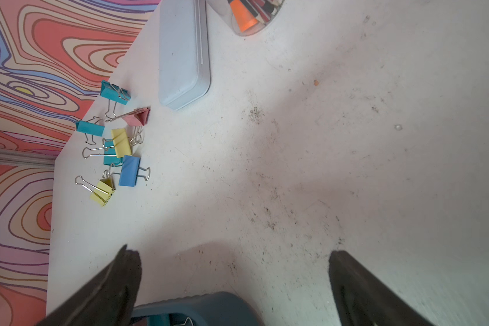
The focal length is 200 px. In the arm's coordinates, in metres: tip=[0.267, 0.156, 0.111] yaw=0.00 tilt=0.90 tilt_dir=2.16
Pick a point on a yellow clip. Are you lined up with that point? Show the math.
Yellow clip: pixel (122, 145)
Spot straight below the gripper: (305, 235)
Error right in the image: about -0.332 m
Error up in the image: about 0.127 m
Image right, in the arm's axes = (cos(yaw), sin(yaw)) = (cos(0.00), sin(0.00)) = (1.000, 0.000)
Image up, in the arm's axes = (-sin(yaw), cos(yaw)) = (0.000, 1.000)
Move = error right * image right + error up * image up = -0.332 * (1.000, 0.000) + 0.127 * (0.000, 1.000) = (-0.332, 0.127) m
Goal = tip + move = (0.267, 0.156) + (-0.332, 0.127) = (-0.065, 0.283) m
Distance to move = sqrt((-0.332)^2 + 0.127^2) = 0.355 m
Lined up (within 0.02 m)? 0.355 >= 0.02, so no
